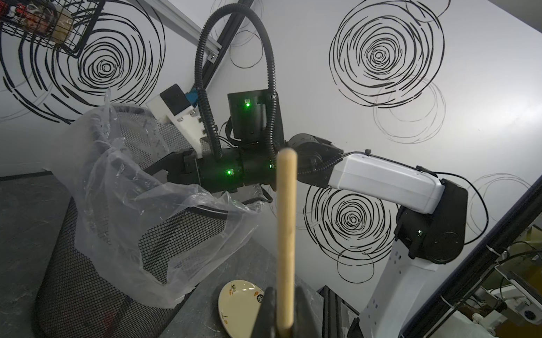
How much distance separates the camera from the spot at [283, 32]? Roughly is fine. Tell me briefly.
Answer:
29 inches or so.
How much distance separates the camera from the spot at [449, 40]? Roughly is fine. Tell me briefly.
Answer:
25 inches or so.
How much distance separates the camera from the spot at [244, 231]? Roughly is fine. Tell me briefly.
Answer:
11 inches or so.
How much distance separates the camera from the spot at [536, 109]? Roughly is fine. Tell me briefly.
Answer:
24 inches or so.
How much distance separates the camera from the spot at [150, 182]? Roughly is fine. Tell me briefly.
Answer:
9 inches or so.
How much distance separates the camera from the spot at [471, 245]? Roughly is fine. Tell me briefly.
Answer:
27 inches or so.
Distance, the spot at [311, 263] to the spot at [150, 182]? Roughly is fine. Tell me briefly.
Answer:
~27 inches
